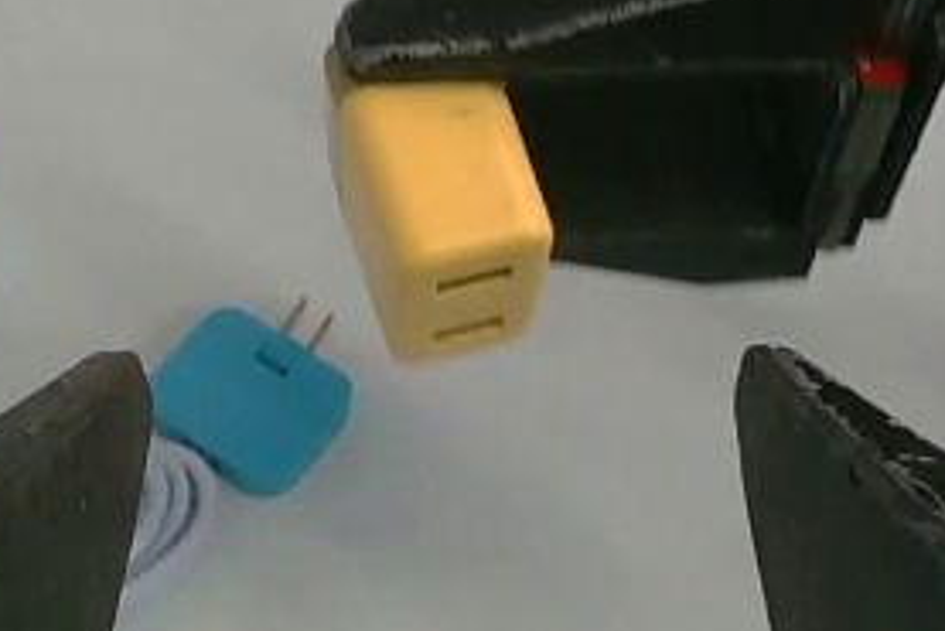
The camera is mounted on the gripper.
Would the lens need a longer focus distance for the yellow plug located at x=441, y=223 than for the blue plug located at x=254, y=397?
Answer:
no
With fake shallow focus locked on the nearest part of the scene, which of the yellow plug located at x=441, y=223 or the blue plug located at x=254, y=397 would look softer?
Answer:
the blue plug
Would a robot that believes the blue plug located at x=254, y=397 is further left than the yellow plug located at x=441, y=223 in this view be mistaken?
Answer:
no
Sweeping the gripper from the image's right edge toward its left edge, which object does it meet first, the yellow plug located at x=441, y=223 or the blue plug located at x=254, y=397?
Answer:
the yellow plug
